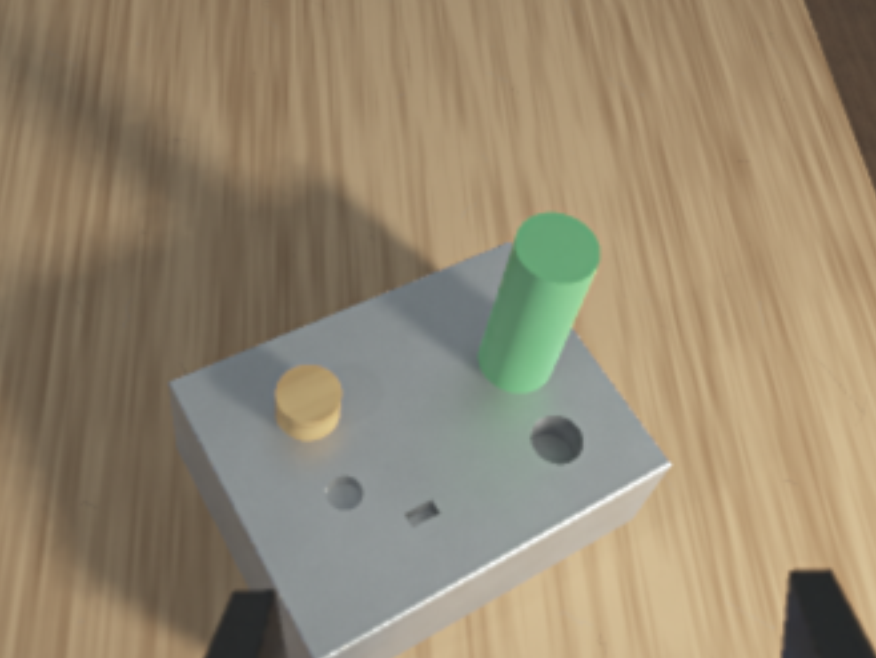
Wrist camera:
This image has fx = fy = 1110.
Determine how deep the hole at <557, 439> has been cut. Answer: 1.4 cm
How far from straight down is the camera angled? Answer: 33 degrees
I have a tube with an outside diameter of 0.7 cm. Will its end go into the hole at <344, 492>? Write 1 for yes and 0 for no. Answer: 1
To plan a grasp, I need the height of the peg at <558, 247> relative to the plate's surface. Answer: 6.6 cm
